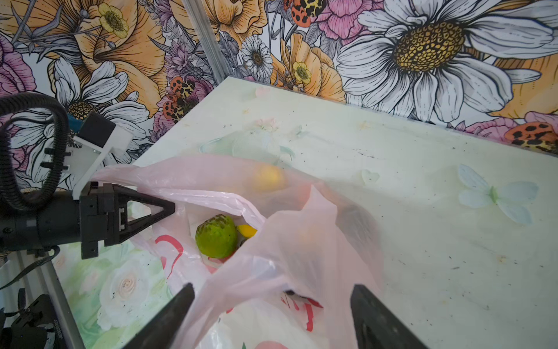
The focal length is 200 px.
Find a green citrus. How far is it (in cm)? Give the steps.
Pixel: (215, 240)
Edge pixels: (198, 247), (236, 229)
Span in the image = √((236 − 198)² + (247 − 229)²) = 42 px
True span ≈ 6.2 cm
Depth = focal length × true span ÷ span in the image = 200 × 6.2 ÷ 42 = 29.5 cm
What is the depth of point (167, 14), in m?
0.573
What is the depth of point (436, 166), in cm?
37.1
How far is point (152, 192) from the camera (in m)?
0.279
